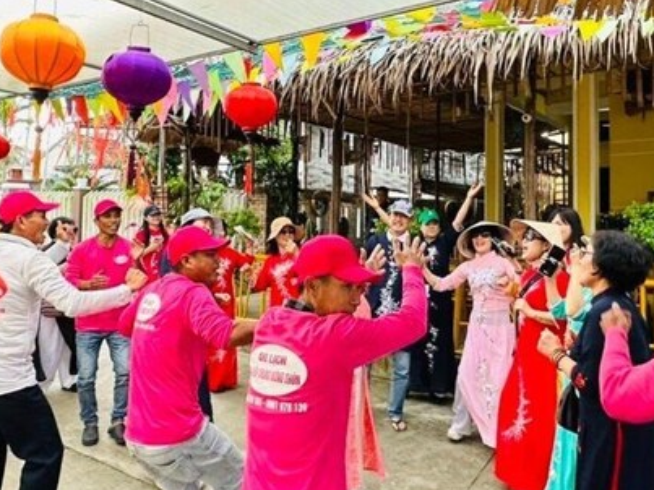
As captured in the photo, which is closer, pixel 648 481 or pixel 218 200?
pixel 648 481

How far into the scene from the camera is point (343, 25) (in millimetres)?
3280

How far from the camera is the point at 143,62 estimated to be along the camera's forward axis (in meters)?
3.19

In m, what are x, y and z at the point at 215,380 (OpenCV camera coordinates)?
(-1.11, 1.32, 6.00)

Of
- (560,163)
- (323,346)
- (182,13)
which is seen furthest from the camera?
(560,163)

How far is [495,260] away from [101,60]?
11.1ft

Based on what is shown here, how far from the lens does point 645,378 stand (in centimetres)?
142

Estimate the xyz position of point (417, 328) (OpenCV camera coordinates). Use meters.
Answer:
(0.33, 0.29, 2.14)

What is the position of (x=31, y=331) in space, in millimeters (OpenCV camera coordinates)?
(-1494, 426, 3052)

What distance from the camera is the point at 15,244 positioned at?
9.88ft

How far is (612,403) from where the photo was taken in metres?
1.49

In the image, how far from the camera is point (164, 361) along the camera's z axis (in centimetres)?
258

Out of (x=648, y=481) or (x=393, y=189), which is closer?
(x=648, y=481)

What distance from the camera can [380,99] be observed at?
6.72m

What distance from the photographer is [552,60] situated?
587cm

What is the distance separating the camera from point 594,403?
7.77 feet

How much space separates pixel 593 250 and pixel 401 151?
11476 millimetres

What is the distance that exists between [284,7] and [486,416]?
3.26m

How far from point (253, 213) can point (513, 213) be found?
15.4 ft

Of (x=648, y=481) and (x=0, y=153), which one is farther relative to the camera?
(x=0, y=153)

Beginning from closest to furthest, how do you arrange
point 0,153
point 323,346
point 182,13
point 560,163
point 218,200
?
point 323,346, point 182,13, point 0,153, point 218,200, point 560,163

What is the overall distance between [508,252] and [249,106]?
2387 millimetres

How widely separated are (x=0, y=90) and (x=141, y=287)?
3621 mm
